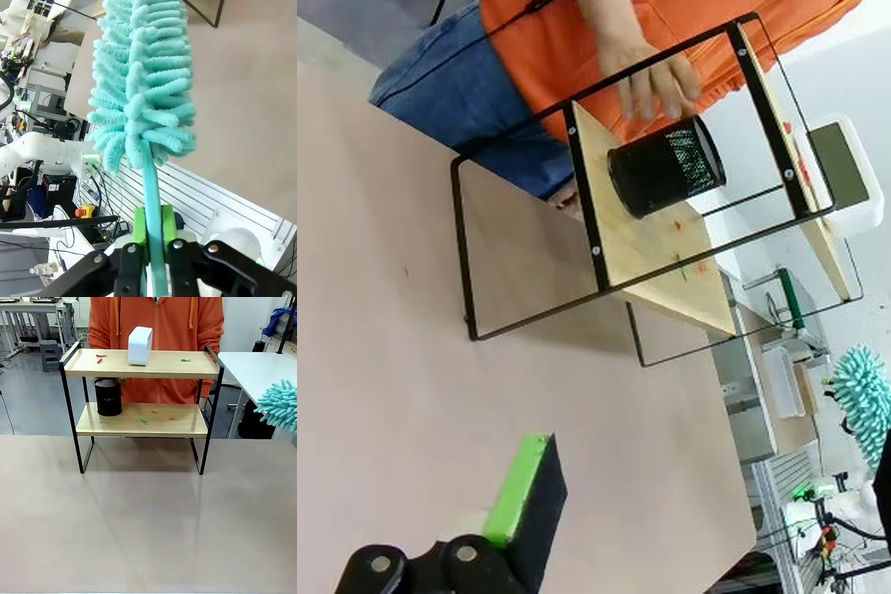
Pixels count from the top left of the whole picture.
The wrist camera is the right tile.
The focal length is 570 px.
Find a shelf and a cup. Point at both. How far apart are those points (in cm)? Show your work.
Shelf: pixel (616, 237), depth ~ 55.7 cm
Cup: pixel (664, 166), depth ~ 60.3 cm
Gap across the image ~ 9.5 cm
Depth gap = 60.3 - 55.7 = 4.6 cm
Distance = sqrt(gap across the image**2 + depth gap**2) = sqrt(9.5**2 + 4.6**2) = 10.6 cm
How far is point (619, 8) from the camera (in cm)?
60.1
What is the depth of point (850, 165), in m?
0.60
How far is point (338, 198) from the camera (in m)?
0.46
